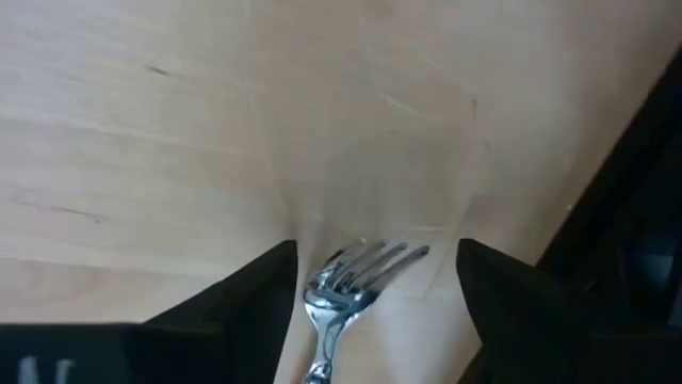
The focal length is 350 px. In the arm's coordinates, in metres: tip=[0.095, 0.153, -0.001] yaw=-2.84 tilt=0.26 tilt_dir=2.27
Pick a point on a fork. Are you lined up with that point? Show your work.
Fork: at (346, 288)
Where the gripper would land: (373, 243)
Error right in the image ≈ -0.009 m
Error up in the image ≈ -0.015 m
Image right, in the arm's axes = (cos(yaw), sin(yaw)) = (cos(-2.84), sin(-2.84)) = (-0.955, -0.297)
Image up, in the arm's axes = (-sin(yaw), cos(yaw)) = (0.297, -0.955)
Move = error right × image right + error up × image up = -0.009 × (-0.955, -0.297) + (-0.015) × (0.297, -0.955) = (0.004, 0.017) m
New position = tip + move = (0.095, 0.153) + (0.004, 0.017) = (0.099, 0.170) m
Length of the move = √(0.004² + 0.017²) = 0.017 m
Lined up (within 0.02 m)? 0.017 < 0.02, so yes
